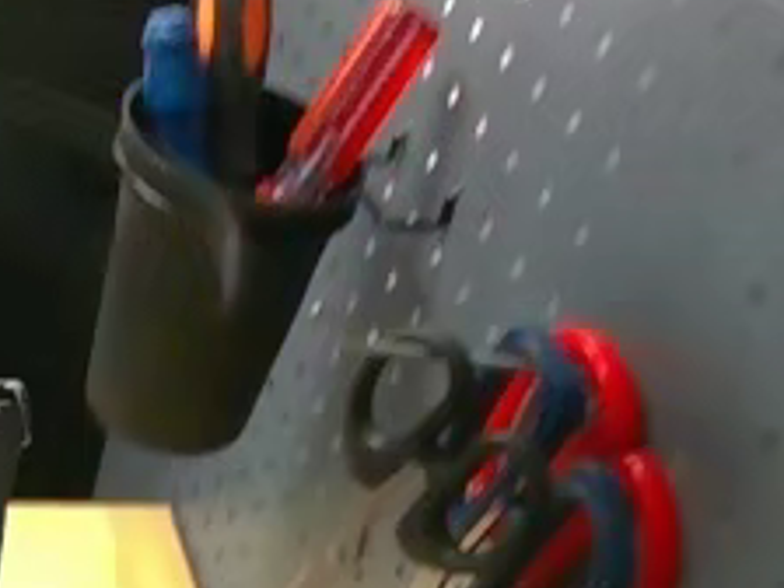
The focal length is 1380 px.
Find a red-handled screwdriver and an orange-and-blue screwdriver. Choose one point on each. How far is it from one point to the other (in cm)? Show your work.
Red-handled screwdriver: pixel (355, 106), depth ~ 41.9 cm
Orange-and-blue screwdriver: pixel (229, 1), depth ~ 43.3 cm
Offset in the image plane ~ 5.3 cm
Depth offset = 43.3 - 41.9 = 1.4 cm
Total distance = sqrt(offset in the image plane**2 + depth offset**2) = sqrt(5.3**2 + 1.4**2) = 5.5 cm
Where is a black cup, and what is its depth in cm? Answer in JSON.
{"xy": [197, 302], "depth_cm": 44.3}
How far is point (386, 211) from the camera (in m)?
0.49
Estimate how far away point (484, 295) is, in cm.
42.8
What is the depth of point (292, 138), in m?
0.45
